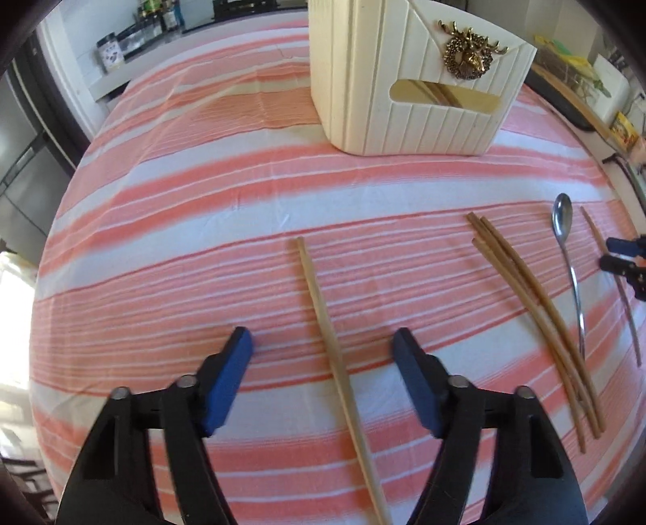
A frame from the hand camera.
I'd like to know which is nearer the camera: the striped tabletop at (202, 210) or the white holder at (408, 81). The white holder
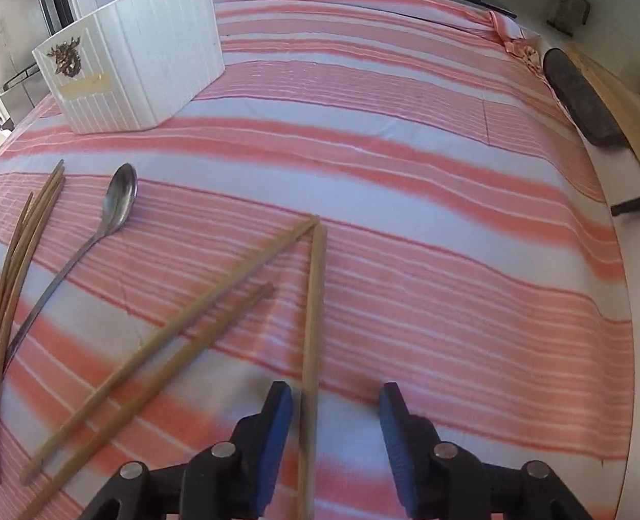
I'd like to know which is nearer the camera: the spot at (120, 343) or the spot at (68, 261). The spot at (120, 343)
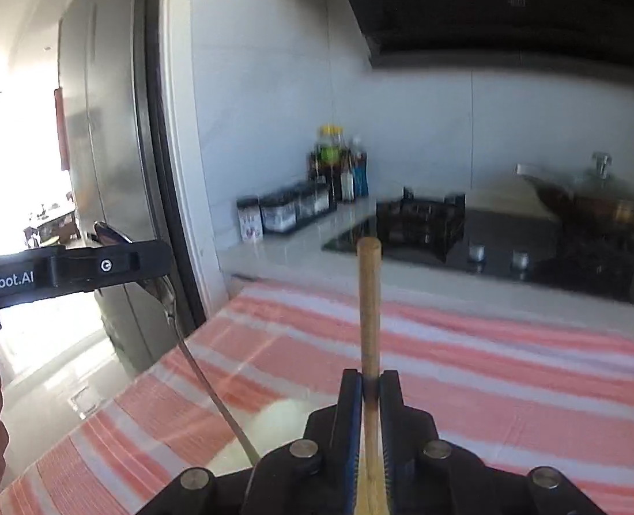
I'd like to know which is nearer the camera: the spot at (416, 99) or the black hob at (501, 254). The black hob at (501, 254)
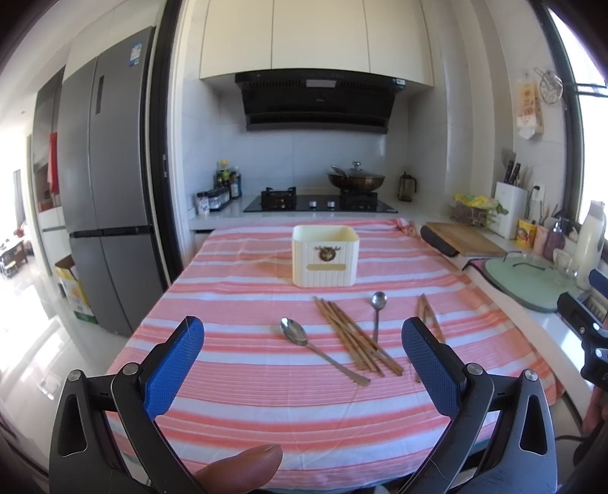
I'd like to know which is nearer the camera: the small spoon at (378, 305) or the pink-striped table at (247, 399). The pink-striped table
